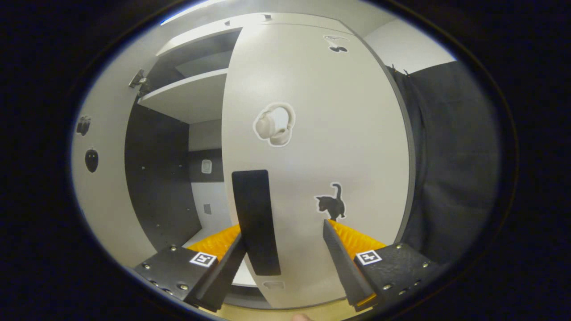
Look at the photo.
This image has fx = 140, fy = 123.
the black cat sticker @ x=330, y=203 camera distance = 13.8 centimetres
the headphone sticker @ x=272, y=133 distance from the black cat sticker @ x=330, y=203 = 9.8 centimetres
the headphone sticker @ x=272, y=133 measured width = 3.7 centimetres
